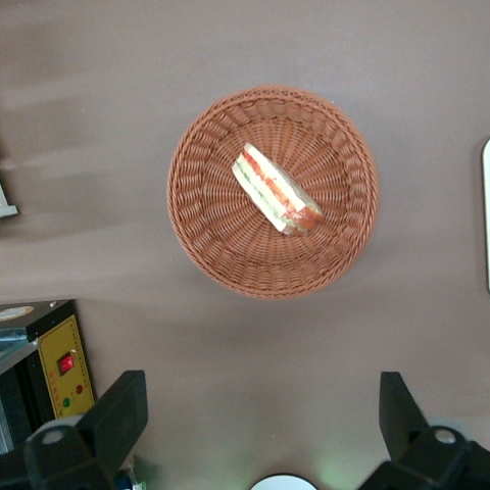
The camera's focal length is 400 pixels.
**Question:** How far does the basket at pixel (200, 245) sit from the gripper fingertips in centimeters?
**Answer:** The fingertips are 44.1 cm from the basket.

